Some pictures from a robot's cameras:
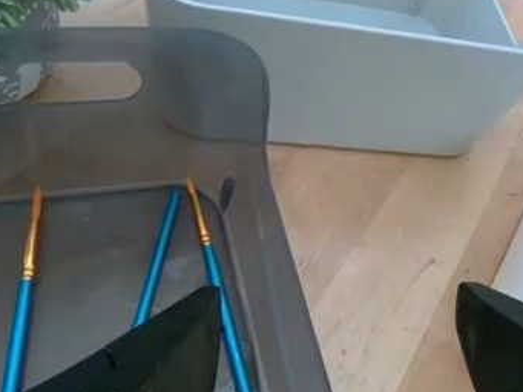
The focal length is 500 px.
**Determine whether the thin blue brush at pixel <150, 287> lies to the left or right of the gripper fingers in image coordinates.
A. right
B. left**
B

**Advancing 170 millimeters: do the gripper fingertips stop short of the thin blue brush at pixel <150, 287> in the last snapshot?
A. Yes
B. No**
B

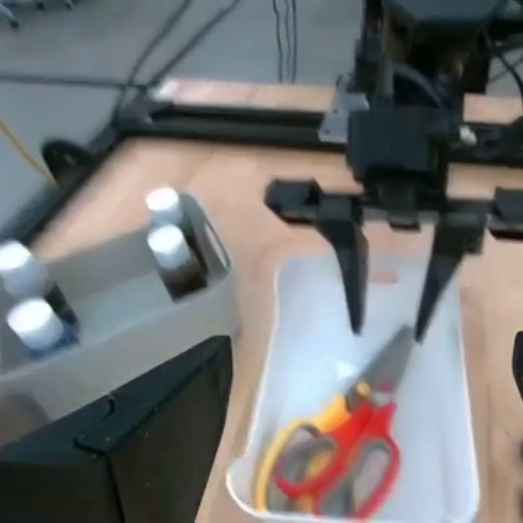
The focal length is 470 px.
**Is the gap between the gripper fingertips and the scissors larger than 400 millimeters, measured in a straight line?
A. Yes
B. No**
B

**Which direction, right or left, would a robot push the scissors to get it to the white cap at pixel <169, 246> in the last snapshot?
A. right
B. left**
B

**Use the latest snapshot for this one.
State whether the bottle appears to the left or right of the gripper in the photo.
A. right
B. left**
B

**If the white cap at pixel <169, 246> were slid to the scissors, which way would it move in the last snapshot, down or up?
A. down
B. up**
A

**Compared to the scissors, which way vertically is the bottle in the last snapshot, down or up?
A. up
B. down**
A

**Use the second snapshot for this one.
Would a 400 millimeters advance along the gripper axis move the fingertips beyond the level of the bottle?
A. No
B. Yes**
B

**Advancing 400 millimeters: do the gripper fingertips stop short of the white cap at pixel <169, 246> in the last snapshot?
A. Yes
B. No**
B

